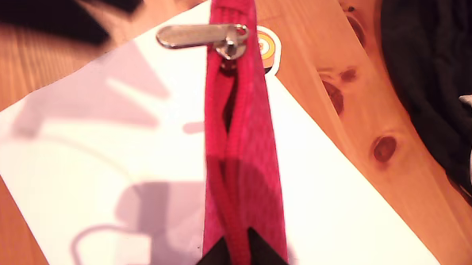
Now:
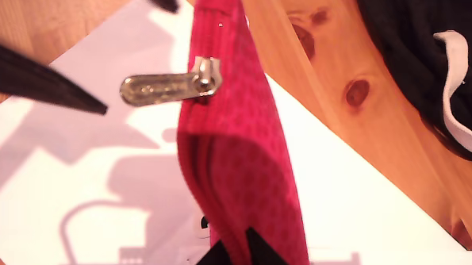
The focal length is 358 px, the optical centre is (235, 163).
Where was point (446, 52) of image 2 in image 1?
out of view
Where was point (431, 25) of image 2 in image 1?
[457, 89]
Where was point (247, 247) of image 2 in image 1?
on the gripper
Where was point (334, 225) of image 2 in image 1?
out of view
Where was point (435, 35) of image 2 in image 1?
[461, 97]
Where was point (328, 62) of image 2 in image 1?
[357, 118]
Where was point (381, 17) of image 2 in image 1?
[409, 78]
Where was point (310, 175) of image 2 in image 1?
[337, 227]
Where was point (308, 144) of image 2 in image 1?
[335, 196]
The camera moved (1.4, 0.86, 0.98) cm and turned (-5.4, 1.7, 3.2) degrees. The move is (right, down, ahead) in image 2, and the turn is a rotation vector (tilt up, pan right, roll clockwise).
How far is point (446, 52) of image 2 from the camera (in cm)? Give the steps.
Match in image 1: out of view, so can't triangulate
Depth by eye ≈ 24.3 cm
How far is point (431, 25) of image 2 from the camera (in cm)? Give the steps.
Match in image 1: (457, 89)
Lens distortion: small
With the camera's turn undone = (457, 89) rotated by (5.4, -1.7, -3.2) degrees = (443, 42)
Parallax in y = 42 − 25 = 17 px
Pixels from centre = 42 − 163 = -121 px
Depth = (focal length × move down − pixels from centre × move ahead) / parallax = (358 × 0.86 − (-121) × 0.98) / 17 = (307.88 − (-118.58)) / 17 = 426.46 / 17 = 25.1 cm
